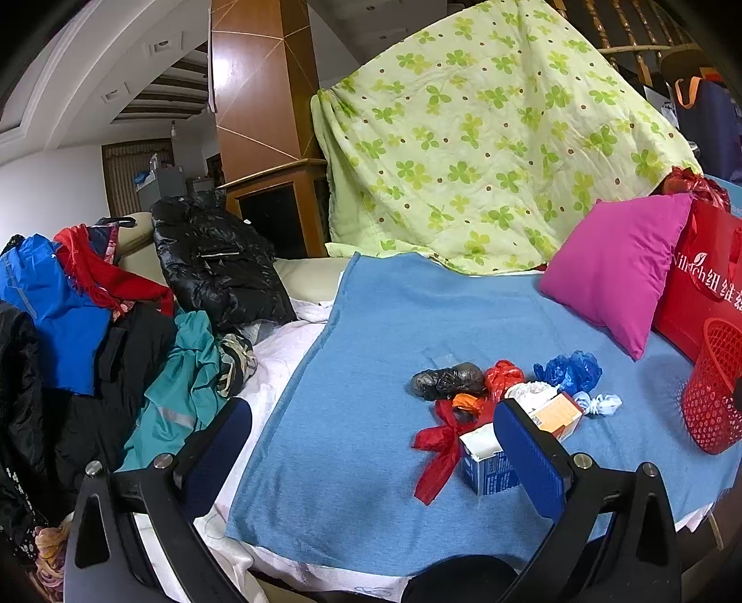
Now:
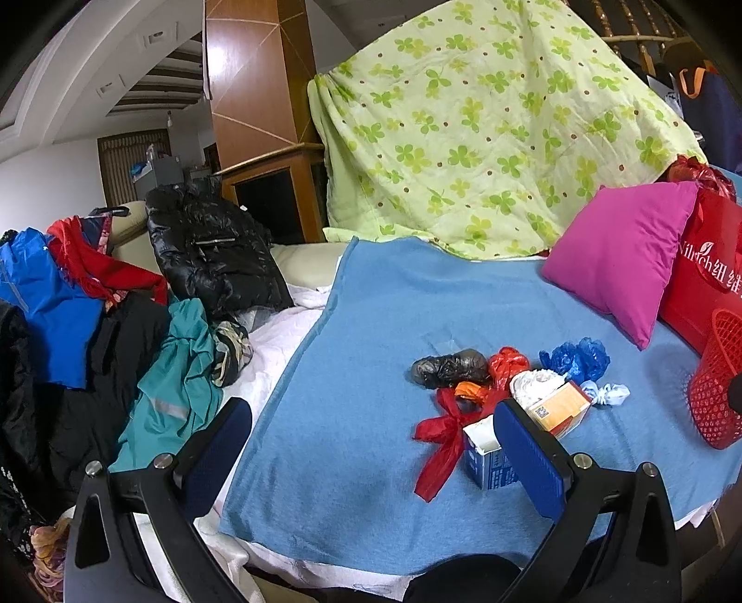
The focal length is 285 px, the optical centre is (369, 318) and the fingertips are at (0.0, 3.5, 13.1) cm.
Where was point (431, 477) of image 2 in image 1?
[430, 482]
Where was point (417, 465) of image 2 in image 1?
[416, 472]
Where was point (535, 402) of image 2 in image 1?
[529, 412]
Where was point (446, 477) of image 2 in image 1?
[444, 483]
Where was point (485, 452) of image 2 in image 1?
[481, 458]
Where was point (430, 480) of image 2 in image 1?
[429, 485]
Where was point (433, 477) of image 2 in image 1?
[432, 482]
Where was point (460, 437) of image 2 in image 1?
[457, 445]
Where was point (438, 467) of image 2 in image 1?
[437, 473]
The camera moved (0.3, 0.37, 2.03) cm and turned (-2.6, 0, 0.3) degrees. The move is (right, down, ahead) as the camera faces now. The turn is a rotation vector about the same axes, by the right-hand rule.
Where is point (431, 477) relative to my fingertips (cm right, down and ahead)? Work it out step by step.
Same point in image 1: (430, 482)
Lens distortion: too large to triangulate
Depth: about 23.6 cm
Right of the camera: about 5.8 cm
Down from the camera: about 15.0 cm
Offset = (right, down, depth) - fingertips = (5.8, 15.0, 23.6) - (0.0, 3.5, 13.1) = (5.8, 11.5, 10.5) cm
Is that point where the fingertips would close? no
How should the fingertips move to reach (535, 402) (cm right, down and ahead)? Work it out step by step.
Same point in image 1: (529, 412)
Lens distortion: too large to triangulate
Depth: about 29.4 cm
Right of the camera: about 20.2 cm
Down from the camera: about 10.2 cm
Offset = (right, down, depth) - fingertips = (20.2, 10.2, 29.4) - (0.0, 3.5, 13.1) = (20.2, 6.7, 16.3) cm
Is that point where the fingertips would close? no
